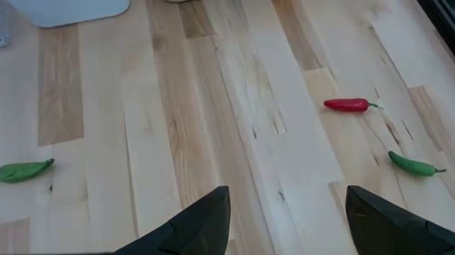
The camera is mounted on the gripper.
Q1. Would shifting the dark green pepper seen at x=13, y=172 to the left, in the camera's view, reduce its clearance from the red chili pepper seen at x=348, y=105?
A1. No

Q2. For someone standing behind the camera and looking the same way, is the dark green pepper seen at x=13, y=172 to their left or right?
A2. Left

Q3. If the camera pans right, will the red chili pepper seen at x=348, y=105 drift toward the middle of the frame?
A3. Yes

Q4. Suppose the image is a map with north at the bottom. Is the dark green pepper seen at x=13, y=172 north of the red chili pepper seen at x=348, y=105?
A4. Yes

